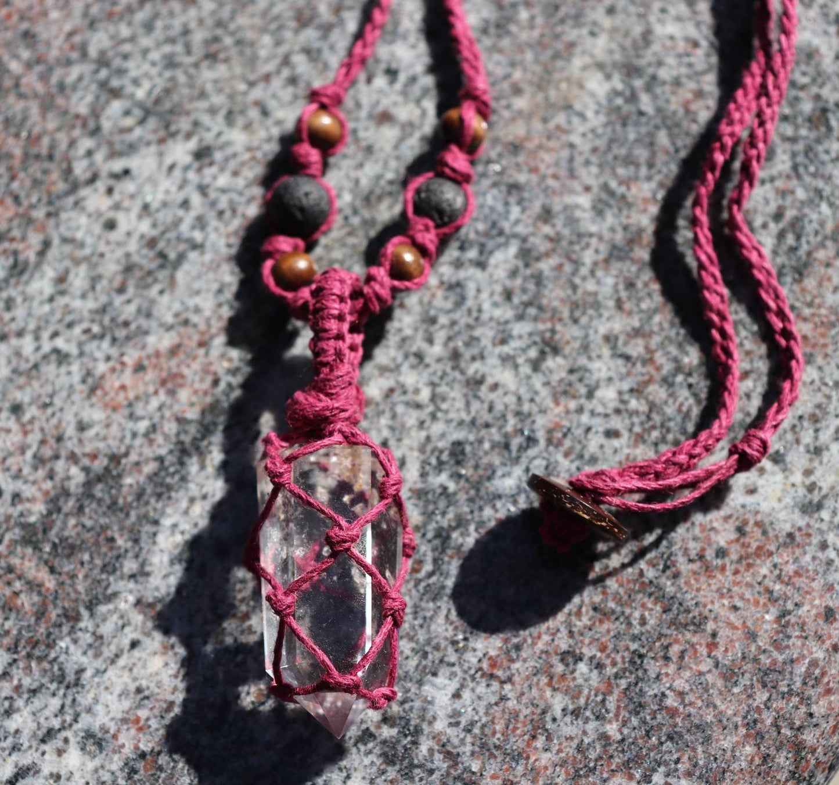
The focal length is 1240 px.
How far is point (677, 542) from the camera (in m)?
0.172
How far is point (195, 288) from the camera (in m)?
0.184
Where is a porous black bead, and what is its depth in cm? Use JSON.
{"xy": [299, 207], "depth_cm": 18.0}
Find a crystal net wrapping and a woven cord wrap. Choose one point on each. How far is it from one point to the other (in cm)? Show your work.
Crystal net wrapping: at (331, 573), depth: about 16.0 cm
Woven cord wrap: at (338, 547), depth: about 15.7 cm
Gap across the image: about 0.4 cm
Depth gap = 16.0 - 15.7 = 0.3 cm
Straight-line distance = sqrt(gap across the image^2 + depth gap^2) = sqrt(0.4^2 + 0.3^2) = 0.5 cm
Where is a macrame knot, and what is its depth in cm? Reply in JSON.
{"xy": [332, 357], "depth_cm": 16.6}
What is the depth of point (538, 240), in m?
0.185
